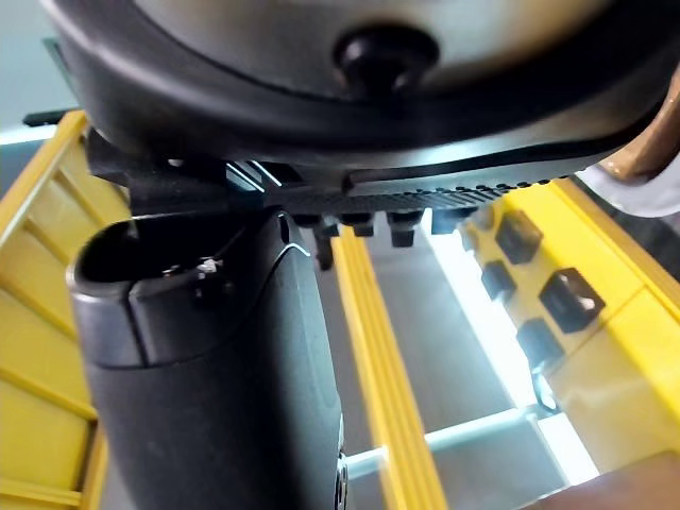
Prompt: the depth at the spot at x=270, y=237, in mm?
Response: 67

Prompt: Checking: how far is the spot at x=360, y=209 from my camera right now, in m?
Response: 0.100

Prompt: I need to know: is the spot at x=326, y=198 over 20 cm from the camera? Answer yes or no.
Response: No

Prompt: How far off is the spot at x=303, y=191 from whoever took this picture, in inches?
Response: 3.4

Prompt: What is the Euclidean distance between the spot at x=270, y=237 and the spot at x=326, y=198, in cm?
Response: 2.9

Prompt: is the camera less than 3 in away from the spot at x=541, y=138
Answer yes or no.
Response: Yes

